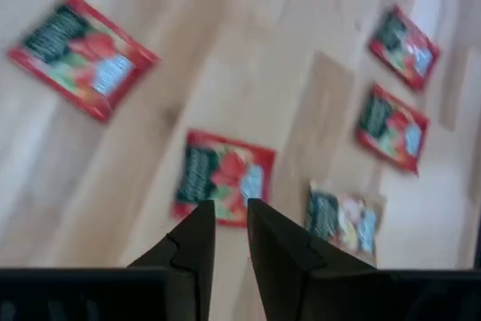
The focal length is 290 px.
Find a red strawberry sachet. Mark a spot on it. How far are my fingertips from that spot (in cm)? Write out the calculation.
Where the fingertips would meet: pixel (233, 214), depth ≈ 11.0 cm
Red strawberry sachet: pixel (78, 53), depth ≈ 19.8 cm
Forward = object depth − fingertip depth = 19.8 − 11.0 = 8.8 cm
Right of the fingertips ≈ -9.8 cm
Down from the fingertips ≈ -9.5 cm
Distance = √(forward² + right² + down²) = √(8.8² + (-9.8)² + (-9.5)²) = 16.2 cm
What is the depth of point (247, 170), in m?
0.22
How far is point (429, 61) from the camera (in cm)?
29.7
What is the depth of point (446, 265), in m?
0.27
